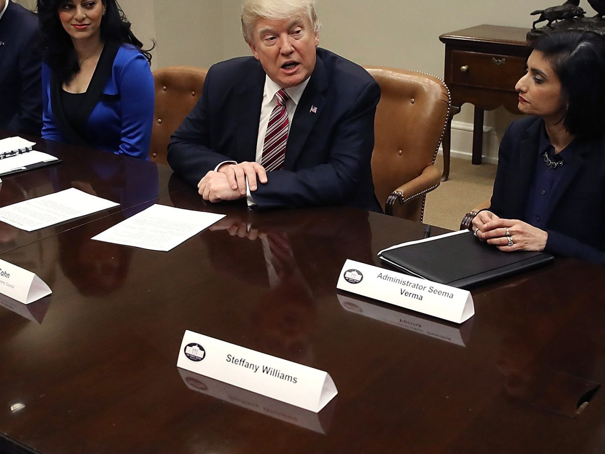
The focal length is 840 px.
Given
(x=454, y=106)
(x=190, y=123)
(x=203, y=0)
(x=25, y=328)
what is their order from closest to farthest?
1. (x=25, y=328)
2. (x=190, y=123)
3. (x=454, y=106)
4. (x=203, y=0)

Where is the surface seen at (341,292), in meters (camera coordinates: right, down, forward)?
(0.08, 0.13, 1.62)

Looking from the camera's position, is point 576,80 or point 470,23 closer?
point 576,80

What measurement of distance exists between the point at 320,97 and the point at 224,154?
0.36 m

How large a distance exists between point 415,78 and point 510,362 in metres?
1.69

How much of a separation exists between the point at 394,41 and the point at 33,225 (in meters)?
3.70

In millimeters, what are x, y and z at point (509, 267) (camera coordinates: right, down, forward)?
(426, 85, 1699)

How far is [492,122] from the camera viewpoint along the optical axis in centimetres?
519

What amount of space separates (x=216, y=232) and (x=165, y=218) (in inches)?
6.1

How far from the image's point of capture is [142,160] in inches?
106

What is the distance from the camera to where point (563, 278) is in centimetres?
167

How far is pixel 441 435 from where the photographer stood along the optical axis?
3.76 feet

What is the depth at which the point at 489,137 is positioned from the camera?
5.23 metres

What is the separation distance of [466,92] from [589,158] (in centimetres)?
263

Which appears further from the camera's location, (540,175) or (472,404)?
(540,175)

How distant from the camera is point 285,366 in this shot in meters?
1.26

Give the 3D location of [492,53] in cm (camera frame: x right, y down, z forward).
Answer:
(102, -93, 442)

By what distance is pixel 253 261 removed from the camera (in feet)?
5.87

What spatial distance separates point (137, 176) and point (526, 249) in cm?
118

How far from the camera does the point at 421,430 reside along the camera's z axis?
1160 millimetres

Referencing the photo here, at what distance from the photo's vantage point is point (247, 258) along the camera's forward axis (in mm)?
1809

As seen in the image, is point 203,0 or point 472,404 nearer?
point 472,404

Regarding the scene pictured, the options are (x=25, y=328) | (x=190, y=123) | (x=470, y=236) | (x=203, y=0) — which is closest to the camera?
(x=25, y=328)
